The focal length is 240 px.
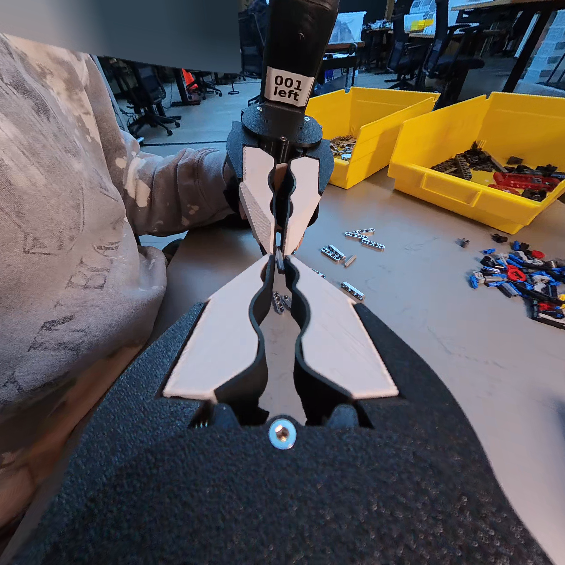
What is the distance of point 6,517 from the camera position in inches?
6.48

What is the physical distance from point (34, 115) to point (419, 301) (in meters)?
0.356

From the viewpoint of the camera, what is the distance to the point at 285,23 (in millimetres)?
160

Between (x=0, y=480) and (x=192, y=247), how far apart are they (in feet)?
0.876

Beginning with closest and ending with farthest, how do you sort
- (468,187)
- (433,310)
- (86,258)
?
(86,258)
(433,310)
(468,187)

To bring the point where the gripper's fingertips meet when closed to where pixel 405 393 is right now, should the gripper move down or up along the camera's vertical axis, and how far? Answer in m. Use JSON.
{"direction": "down", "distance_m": 0.044}

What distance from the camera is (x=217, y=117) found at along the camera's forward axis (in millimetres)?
3689

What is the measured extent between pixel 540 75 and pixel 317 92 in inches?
172.11

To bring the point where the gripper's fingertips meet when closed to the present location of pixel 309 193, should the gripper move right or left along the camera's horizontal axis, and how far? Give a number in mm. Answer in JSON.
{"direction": "right", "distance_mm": 21}

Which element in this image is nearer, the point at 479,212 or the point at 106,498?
the point at 106,498

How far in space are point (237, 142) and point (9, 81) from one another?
0.146 metres

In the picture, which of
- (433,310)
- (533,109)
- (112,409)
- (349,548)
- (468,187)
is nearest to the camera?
(349,548)

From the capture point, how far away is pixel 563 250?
294 millimetres

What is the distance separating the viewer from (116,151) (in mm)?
293

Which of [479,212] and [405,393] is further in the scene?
[479,212]

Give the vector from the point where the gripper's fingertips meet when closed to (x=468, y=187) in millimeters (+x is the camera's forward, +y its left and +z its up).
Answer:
(164, -249, 113)

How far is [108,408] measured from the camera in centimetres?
6.0

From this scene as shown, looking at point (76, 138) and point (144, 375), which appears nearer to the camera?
point (144, 375)

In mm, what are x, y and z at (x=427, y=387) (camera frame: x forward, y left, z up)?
(65, -40, -29)

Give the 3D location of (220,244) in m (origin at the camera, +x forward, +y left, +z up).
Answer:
(0.343, 0.090, 0.054)

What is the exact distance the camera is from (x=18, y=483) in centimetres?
16.8

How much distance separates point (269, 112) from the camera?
214 mm

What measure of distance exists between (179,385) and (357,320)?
0.062m

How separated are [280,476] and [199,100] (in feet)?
18.795

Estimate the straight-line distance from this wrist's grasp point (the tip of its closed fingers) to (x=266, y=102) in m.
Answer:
0.167

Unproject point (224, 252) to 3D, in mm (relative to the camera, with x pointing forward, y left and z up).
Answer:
(329, 80, 41)

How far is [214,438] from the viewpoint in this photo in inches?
2.00
